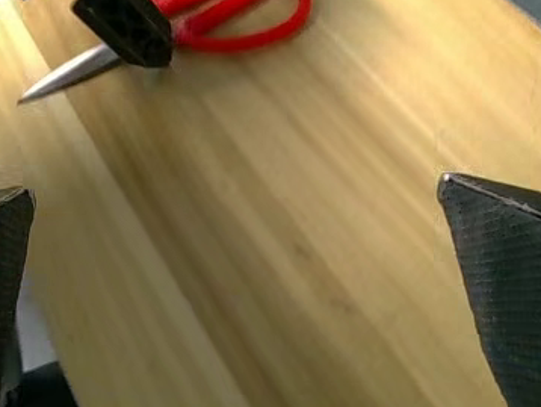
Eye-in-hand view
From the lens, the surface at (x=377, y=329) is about 24.5 cm away.
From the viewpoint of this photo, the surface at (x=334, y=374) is 23.4 cm away.
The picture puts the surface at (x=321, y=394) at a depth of 23.0 cm.
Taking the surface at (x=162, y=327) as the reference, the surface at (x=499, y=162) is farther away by 5.3 cm.
